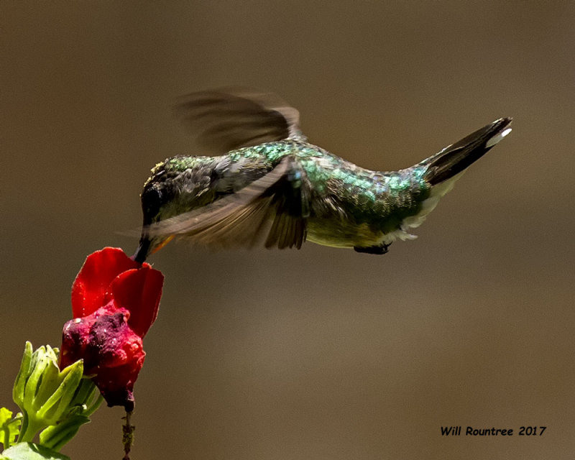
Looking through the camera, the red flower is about 19.8 cm away.
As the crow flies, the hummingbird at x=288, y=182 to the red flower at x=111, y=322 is 5.6 cm.
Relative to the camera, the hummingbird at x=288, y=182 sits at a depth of 23.3 cm.
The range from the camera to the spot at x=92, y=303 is 20.7 cm.
